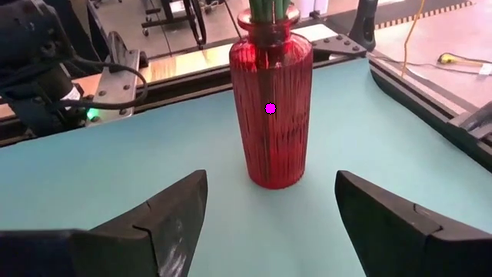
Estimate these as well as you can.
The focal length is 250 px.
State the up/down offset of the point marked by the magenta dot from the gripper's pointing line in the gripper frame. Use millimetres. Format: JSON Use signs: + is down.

{"down_mm": -18}

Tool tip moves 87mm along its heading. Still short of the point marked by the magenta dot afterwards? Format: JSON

{"result": false}

